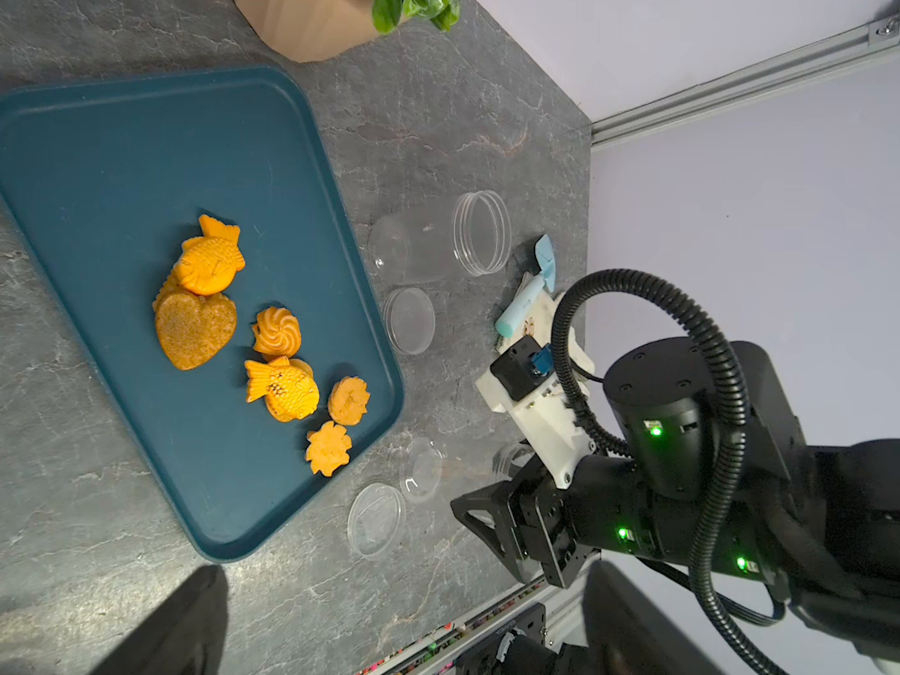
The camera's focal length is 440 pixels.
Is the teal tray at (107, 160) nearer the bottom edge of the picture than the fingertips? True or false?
false
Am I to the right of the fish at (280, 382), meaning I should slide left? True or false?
true
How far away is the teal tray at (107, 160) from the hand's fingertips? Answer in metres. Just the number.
0.290
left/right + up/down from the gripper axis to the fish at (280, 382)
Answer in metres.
0.085 to the left, then 0.082 down
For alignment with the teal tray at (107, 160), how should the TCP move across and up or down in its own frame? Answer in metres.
0.176 to the left, then 0.061 up
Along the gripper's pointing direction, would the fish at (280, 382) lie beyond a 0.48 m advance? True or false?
false
